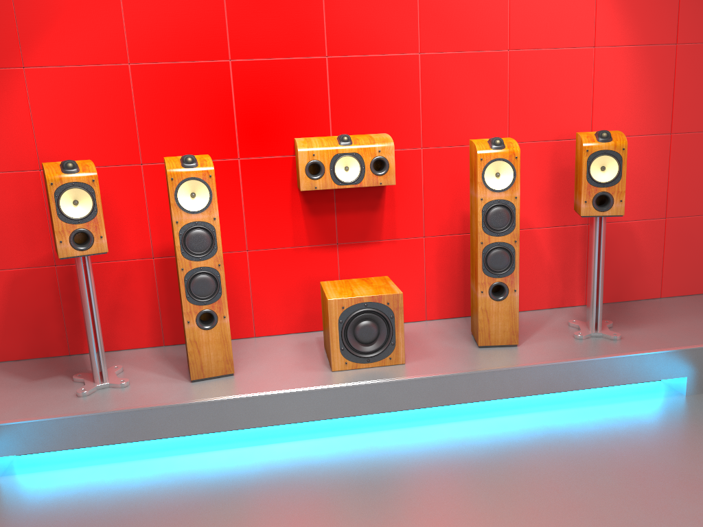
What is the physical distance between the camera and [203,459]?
2.66 m

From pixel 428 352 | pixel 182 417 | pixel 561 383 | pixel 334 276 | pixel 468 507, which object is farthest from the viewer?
pixel 334 276

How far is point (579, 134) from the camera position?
3067mm

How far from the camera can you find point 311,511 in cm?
226

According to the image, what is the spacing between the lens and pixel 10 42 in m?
2.95

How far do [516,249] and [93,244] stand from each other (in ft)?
6.48

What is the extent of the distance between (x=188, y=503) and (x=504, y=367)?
4.91ft

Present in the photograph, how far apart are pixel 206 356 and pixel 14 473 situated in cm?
94

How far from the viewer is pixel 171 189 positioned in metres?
2.66

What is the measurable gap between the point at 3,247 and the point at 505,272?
8.42 ft

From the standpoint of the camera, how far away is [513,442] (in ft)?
8.76

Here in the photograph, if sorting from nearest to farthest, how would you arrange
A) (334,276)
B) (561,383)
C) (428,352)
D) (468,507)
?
(468,507), (561,383), (428,352), (334,276)

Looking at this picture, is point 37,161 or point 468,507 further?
point 37,161

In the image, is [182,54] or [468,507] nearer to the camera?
[468,507]

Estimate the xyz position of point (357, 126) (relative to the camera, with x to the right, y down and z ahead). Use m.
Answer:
(0.03, -0.74, 3.29)

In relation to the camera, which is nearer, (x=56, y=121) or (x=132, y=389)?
(x=132, y=389)

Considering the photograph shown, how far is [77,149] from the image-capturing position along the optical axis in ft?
10.2

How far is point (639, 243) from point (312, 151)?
2086 mm

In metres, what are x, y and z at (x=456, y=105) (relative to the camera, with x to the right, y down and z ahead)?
(0.57, -0.87, 3.34)

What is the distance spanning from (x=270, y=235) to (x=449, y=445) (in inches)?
57.2

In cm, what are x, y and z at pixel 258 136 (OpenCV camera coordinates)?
(-49, -67, 322)

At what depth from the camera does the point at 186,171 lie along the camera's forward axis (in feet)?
8.77

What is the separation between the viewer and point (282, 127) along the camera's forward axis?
3229 millimetres
